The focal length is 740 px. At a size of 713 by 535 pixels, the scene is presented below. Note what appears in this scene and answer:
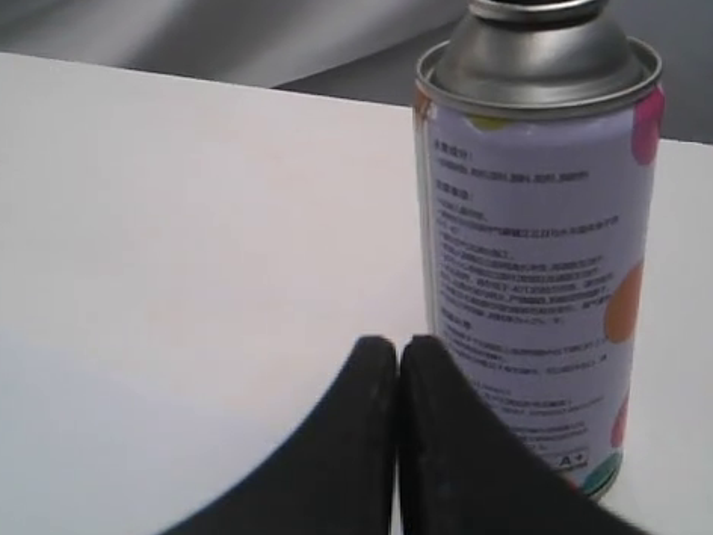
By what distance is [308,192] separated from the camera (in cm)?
41.2

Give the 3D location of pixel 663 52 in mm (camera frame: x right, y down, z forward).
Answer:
(282, -197, 666)

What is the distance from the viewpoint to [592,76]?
6.21 inches

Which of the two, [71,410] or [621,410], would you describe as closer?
[621,410]

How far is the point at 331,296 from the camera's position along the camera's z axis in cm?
32.8

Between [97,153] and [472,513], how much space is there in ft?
1.493

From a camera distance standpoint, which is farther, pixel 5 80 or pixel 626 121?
pixel 5 80

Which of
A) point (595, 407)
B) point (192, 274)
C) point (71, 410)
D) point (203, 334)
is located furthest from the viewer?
point (192, 274)

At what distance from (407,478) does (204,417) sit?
181 millimetres

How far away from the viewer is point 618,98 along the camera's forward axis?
0.156 metres

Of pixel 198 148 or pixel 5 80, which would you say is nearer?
pixel 198 148

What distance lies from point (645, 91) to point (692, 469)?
0.132 m

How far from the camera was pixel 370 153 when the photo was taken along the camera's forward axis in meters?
0.447

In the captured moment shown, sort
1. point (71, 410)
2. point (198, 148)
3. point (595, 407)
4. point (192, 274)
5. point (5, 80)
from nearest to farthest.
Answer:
1. point (595, 407)
2. point (71, 410)
3. point (192, 274)
4. point (198, 148)
5. point (5, 80)

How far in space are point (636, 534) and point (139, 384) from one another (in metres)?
0.251

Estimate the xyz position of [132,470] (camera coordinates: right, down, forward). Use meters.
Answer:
(-0.073, 0.066, 0.254)

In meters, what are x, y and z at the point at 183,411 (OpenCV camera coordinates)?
(-0.062, 0.052, 0.276)

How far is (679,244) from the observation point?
336mm

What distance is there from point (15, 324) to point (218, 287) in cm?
8.5

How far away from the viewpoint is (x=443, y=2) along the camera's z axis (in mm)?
728

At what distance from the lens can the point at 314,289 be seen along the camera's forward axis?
334 mm

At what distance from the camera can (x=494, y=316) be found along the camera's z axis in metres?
0.184

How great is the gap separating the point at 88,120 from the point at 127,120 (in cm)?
2.9
